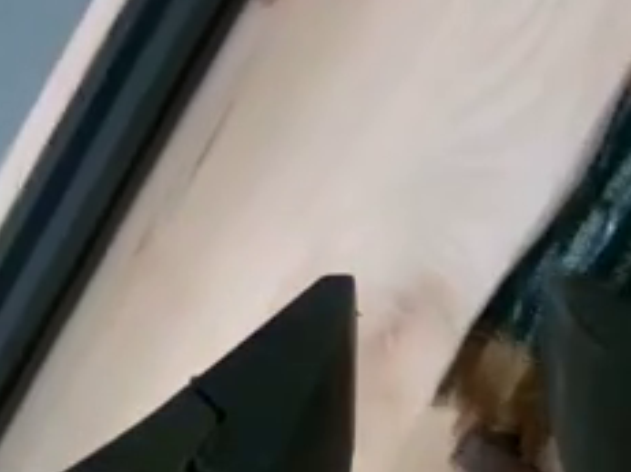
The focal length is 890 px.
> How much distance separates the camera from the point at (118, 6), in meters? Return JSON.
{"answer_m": 0.222}
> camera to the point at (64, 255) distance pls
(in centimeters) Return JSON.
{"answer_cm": 23.0}
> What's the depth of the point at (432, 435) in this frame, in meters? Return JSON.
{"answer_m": 0.202}
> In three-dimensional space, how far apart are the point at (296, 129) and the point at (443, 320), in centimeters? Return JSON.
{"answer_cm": 6.0}
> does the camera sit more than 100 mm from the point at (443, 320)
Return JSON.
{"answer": true}
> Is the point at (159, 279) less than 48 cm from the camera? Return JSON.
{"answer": true}
